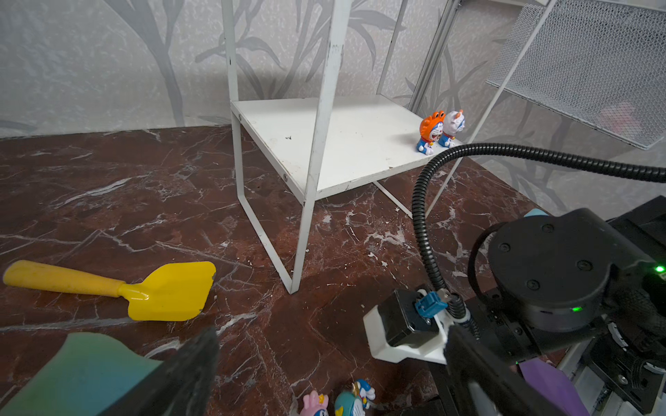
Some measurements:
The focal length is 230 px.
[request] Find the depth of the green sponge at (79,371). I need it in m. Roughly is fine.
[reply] ~0.20 meters
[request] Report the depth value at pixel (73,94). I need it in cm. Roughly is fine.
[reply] ~46 centimeters
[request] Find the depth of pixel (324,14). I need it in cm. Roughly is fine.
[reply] ~60 centimeters
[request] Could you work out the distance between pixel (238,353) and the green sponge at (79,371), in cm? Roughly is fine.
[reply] ~13 centimeters
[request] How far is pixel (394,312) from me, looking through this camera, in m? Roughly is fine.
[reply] ~0.17 meters
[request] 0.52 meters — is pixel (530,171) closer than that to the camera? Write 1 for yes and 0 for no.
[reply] 0
